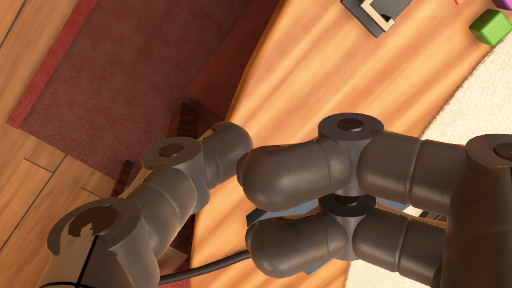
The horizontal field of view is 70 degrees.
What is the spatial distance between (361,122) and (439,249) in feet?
0.114

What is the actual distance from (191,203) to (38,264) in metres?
1.777

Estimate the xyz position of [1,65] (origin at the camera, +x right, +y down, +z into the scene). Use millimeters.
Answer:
(-803, -248, 1147)

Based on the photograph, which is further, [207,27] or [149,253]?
[207,27]

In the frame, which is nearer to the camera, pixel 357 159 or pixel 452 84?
pixel 357 159

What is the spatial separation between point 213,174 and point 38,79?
1.257m

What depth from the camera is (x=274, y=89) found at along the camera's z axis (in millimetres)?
494

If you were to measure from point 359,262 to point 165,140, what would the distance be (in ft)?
2.061

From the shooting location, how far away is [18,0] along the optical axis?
1065 millimetres

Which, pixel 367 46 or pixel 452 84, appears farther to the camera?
pixel 452 84

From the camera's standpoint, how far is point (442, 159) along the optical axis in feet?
0.249

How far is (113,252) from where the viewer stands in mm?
74

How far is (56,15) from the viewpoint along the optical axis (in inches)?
43.12

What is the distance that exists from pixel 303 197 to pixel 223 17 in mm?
1126

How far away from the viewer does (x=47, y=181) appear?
1361 mm

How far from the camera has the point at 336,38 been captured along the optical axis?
470 millimetres

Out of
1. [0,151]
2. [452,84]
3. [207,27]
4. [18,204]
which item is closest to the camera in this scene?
[452,84]

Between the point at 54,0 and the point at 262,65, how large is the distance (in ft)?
2.985

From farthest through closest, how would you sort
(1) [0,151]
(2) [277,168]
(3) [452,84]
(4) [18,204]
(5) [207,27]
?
(4) [18,204] → (1) [0,151] → (5) [207,27] → (3) [452,84] → (2) [277,168]

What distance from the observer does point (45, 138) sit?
125.6 cm

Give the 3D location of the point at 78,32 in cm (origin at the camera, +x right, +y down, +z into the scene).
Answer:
(-53.9, -33.9, 110.4)

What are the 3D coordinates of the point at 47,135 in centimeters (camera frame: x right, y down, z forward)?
(-71.7, -2.9, 125.1)

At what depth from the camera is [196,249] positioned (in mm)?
618
